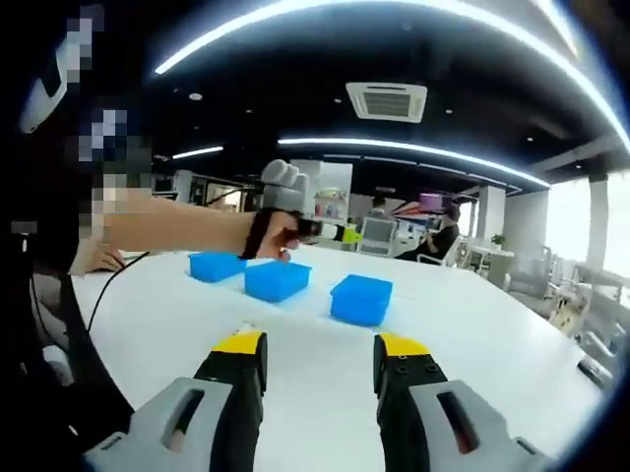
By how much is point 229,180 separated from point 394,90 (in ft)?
12.360

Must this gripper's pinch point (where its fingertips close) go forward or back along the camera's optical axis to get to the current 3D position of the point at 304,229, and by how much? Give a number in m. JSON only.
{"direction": "forward", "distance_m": 0.182}

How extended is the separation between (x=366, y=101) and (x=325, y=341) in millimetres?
2709

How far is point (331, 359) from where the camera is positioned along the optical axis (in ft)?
0.890

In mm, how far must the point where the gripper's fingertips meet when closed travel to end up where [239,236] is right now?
196

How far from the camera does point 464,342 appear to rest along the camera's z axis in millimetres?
300

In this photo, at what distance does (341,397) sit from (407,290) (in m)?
0.494

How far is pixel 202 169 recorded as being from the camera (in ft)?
13.572

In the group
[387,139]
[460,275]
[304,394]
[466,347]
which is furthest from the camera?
[387,139]

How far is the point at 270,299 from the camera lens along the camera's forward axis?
44.9 cm

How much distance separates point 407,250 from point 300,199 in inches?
117.86

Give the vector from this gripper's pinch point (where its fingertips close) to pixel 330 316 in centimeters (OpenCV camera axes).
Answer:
(1.0, 11.0, 28.4)

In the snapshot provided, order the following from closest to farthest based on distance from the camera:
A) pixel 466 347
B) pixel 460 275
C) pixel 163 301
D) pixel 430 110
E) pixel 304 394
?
pixel 304 394 < pixel 466 347 < pixel 163 301 < pixel 460 275 < pixel 430 110

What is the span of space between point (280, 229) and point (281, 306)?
0.210 m

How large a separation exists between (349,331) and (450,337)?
0.212 metres

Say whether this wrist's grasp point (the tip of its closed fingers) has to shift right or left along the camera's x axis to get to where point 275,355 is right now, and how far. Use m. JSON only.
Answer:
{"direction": "left", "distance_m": 0.077}

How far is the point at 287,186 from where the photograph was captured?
0.968 feet

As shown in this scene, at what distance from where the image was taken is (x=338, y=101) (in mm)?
2439

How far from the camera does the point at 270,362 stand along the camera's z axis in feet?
0.809

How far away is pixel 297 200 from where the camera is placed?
30.2 cm

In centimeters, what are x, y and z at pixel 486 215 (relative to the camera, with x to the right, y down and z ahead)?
(448.8, -58.1, 424.5)

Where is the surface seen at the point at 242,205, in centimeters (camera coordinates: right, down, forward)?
(-166.9, -69.8, 422.2)

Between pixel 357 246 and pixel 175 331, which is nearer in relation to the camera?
pixel 175 331

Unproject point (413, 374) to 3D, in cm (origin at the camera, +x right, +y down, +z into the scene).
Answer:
(3.8, 5.5, 6.4)

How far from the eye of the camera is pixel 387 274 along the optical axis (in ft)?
2.567

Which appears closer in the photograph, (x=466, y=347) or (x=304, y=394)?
(x=304, y=394)

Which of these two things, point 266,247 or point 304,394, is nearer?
point 304,394
